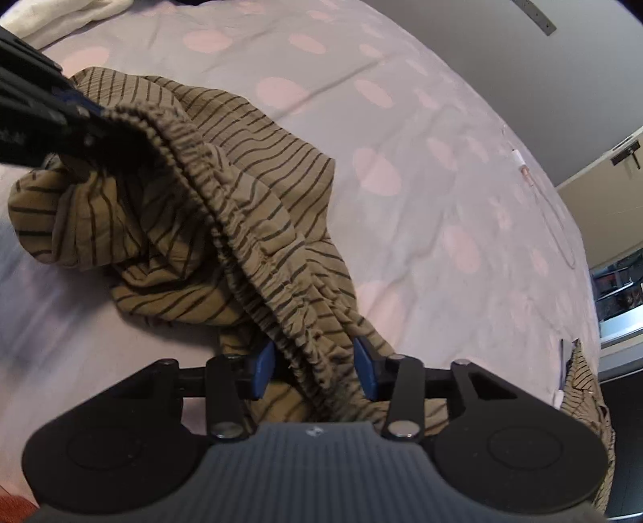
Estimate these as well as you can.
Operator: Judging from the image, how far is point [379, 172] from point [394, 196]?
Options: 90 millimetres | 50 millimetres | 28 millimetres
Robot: 28 millimetres
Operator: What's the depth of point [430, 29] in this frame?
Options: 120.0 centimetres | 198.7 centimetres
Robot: 120.0 centimetres
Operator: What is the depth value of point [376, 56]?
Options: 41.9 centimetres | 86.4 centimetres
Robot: 41.9 centimetres
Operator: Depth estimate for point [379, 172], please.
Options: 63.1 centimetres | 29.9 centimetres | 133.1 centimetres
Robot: 29.9 centimetres
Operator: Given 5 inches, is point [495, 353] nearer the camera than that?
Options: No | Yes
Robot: No
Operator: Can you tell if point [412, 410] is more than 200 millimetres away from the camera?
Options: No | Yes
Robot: No
